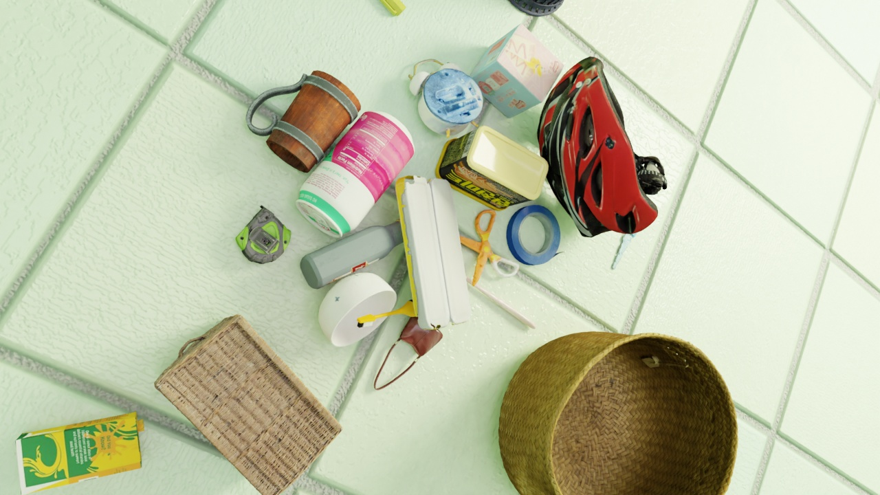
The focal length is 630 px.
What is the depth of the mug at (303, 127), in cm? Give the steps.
Edge pixels: (333, 77), (270, 149)
Real size ≈ 12.5 cm
Size in pixels = sqrt((333 - 270)^2 + (149 - 77)^2) = 96 px
Depth = focal length * real size / size in pixels = 630 * 12.5 / 96 = 82.0 cm
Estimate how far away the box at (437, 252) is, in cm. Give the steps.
Edge pixels: (422, 177), (445, 327)
Real size ≈ 20.9 cm
Size in pixels = sqrt((445 - 422)^2 + (327 - 177)^2) = 152 px
Depth = focal length * real size / size in pixels = 630 * 20.9 / 152 = 86.6 cm
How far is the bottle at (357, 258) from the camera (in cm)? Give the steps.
Edge pixels: (303, 276), (401, 230)
Real size ≈ 14.4 cm
Size in pixels = sqrt((401 - 303)^2 + (276 - 230)^2) = 108 px
Depth = focal length * real size / size in pixels = 630 * 14.4 / 108 = 84.0 cm
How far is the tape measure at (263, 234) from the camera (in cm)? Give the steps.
Edge pixels: (280, 221), (248, 260)
Real size ≈ 6.5 cm
Size in pixels = sqrt((280 - 248)^2 + (260 - 221)^2) = 50 px
Depth = focal length * real size / size in pixels = 630 * 6.5 / 50 = 81.9 cm
